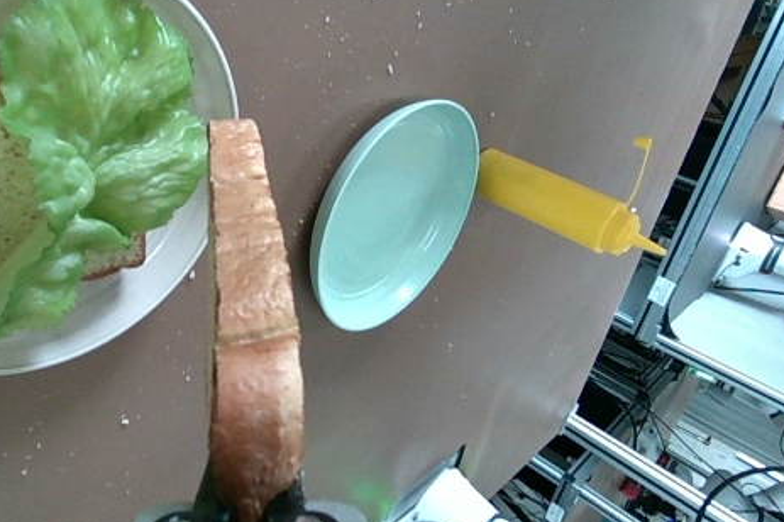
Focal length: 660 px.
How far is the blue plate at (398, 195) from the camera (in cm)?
52.4
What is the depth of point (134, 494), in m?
0.47
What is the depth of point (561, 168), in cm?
81.5
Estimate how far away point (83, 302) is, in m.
0.35
